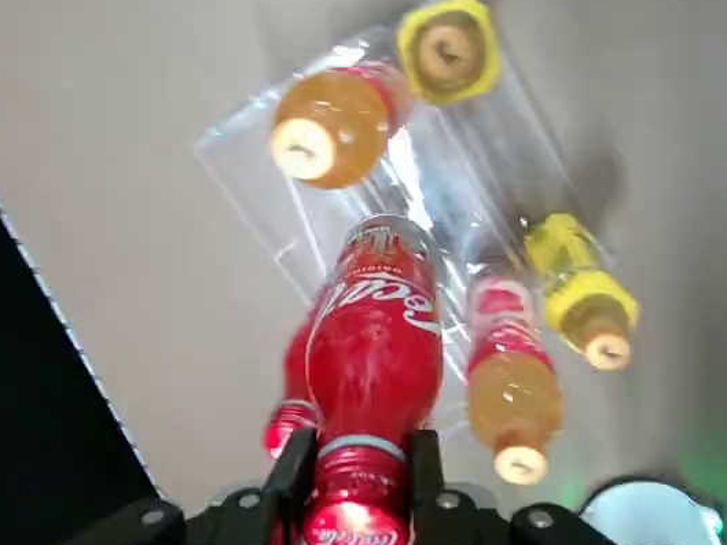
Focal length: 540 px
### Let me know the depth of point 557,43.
18.8 inches

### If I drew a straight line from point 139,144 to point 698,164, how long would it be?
22.6 inches

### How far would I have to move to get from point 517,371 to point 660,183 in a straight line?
11.2 inches

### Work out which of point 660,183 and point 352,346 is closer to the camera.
Point 352,346

